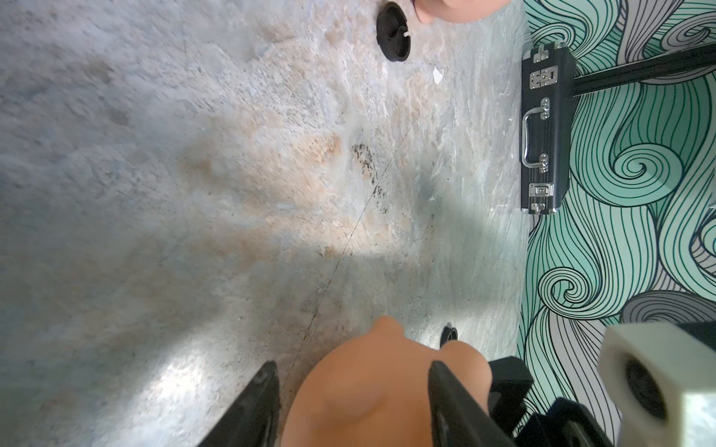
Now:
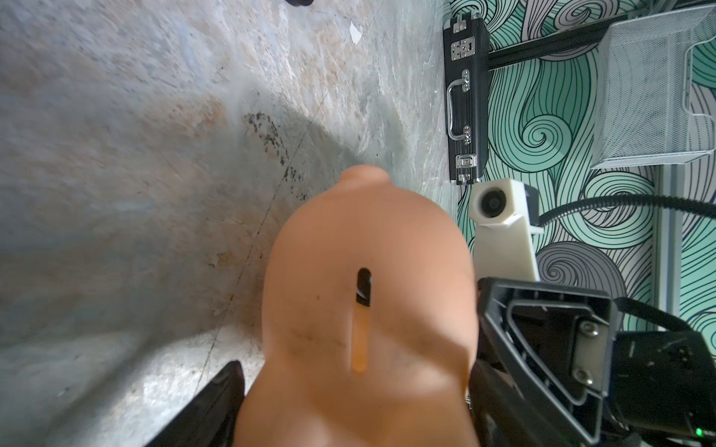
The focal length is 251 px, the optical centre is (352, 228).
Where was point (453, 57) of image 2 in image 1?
[532, 86]
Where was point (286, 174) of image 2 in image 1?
[375, 192]
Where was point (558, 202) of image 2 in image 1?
[661, 244]
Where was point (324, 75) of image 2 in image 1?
[410, 112]
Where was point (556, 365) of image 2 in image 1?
moved
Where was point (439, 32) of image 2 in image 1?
[517, 63]
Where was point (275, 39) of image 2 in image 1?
[377, 88]
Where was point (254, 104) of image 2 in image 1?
[359, 137]
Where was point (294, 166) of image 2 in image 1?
[381, 186]
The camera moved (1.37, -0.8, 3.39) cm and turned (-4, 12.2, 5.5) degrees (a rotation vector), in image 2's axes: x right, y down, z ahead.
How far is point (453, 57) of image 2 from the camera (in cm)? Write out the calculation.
Same point in image 1: (532, 86)
Lens distortion: small, but non-square pixels can throw off triangulation
Estimated depth: about 47.9 cm
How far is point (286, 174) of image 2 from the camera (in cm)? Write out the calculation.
Same point in image 1: (375, 192)
Lens distortion: small
With the camera's turn undone = (375, 192) rotated by (4, -12.2, -5.5) degrees = (317, 174)
Disparity in x = 317 - 286 = 31 px
Pixels from centre = 317 - 352 = -35 px
Depth = (focal length * move right - pixels from centre * move ahead) / disparity = (251 * 1.37 - (-35) * 3.39) / 31 = (343.87 - (-118.65)) / 31 = 462.52 / 31 = 14.9 cm
